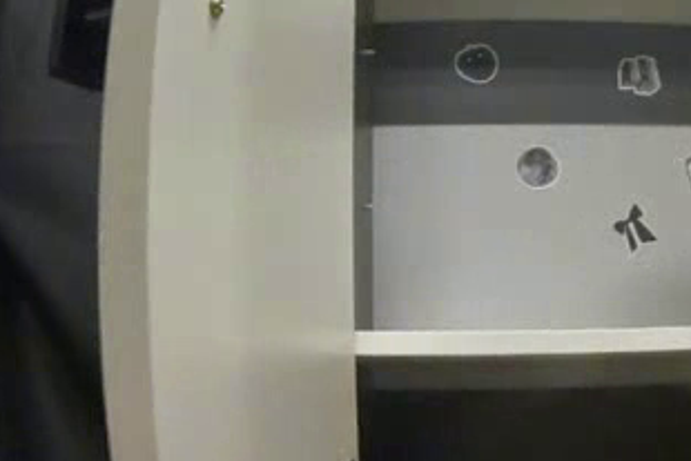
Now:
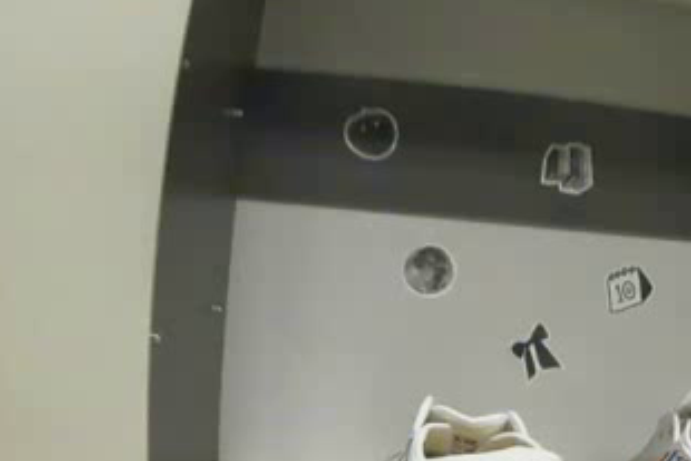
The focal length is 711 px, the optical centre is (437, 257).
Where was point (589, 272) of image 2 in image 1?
[669, 159]
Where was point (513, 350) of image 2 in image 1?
[616, 228]
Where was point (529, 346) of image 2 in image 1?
[628, 224]
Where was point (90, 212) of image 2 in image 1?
[320, 51]
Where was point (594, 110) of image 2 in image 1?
[652, 29]
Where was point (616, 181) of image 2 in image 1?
[679, 83]
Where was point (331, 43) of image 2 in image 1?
out of view
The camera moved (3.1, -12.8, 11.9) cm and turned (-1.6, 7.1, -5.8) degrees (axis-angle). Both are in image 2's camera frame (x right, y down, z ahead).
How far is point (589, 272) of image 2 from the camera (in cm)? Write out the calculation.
Same point in image 1: (669, 159)
Lens distortion: too large to triangulate
Estimated depth ≈ 59.5 cm
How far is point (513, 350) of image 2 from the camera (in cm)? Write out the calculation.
Same point in image 1: (616, 228)
Lens distortion: too large to triangulate
Estimated depth ≈ 59.4 cm
